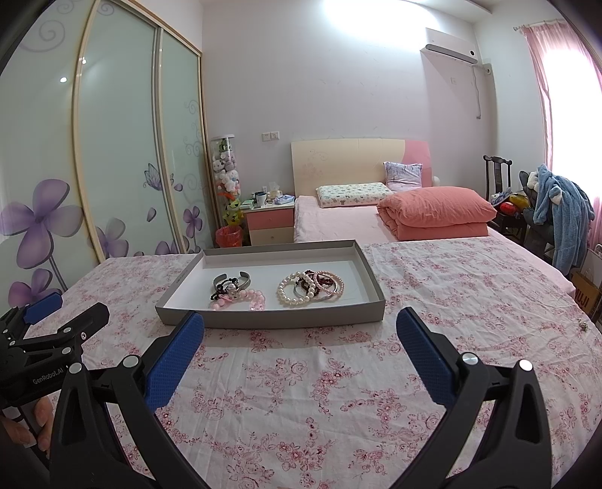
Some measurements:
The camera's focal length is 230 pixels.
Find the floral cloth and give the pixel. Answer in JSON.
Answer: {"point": [320, 395]}
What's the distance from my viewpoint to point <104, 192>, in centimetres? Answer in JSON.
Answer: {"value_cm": 86}
